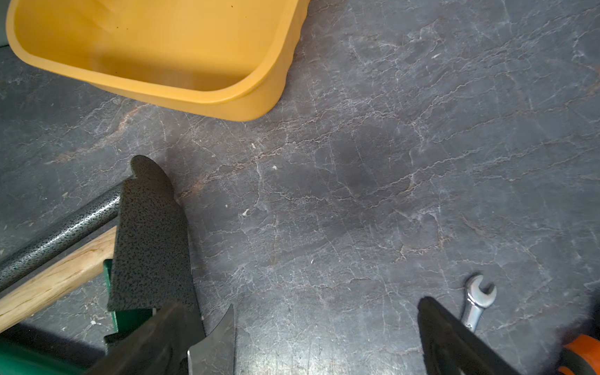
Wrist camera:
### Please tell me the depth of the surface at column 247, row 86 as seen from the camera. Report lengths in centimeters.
15.7 centimeters

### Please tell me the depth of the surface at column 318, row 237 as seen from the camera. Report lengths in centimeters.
20.6 centimeters

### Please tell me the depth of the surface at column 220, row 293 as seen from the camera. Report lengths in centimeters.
21.0 centimeters

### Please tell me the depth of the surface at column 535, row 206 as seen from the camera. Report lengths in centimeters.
18.7 centimeters

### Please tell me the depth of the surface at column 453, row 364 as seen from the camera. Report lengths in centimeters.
8.0 centimeters

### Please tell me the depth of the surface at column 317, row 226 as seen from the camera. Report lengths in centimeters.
20.8 centimeters

